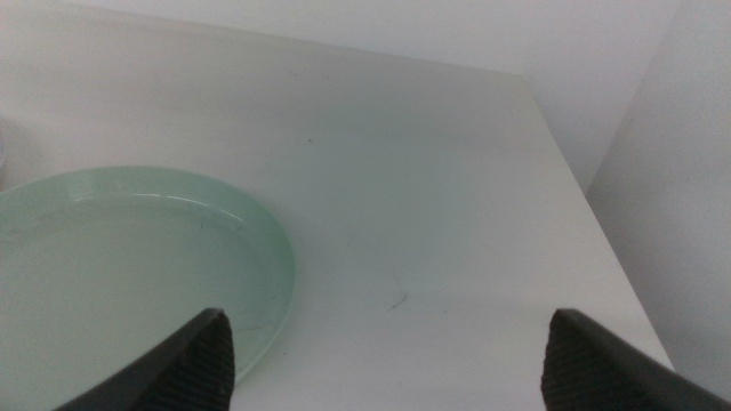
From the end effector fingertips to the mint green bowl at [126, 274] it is 21.6 cm.
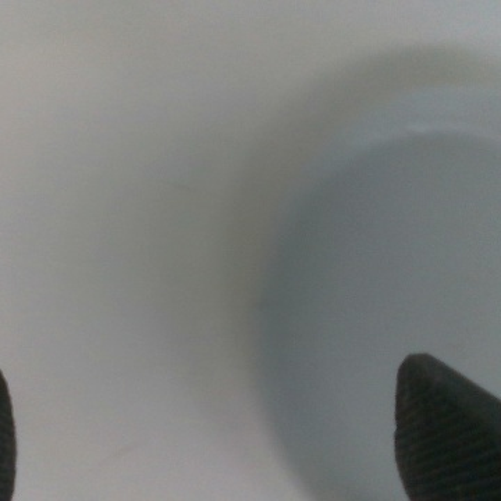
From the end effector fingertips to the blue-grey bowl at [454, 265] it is 15.2 cm.
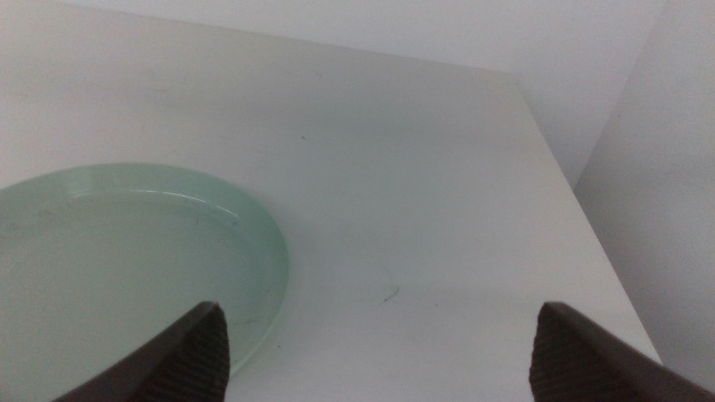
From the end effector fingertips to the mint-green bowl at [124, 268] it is 21.7 cm.
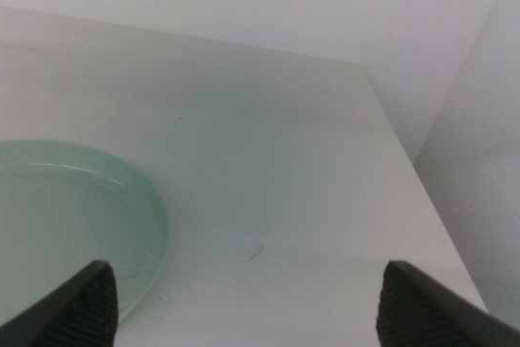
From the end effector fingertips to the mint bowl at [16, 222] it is 22.5 cm.
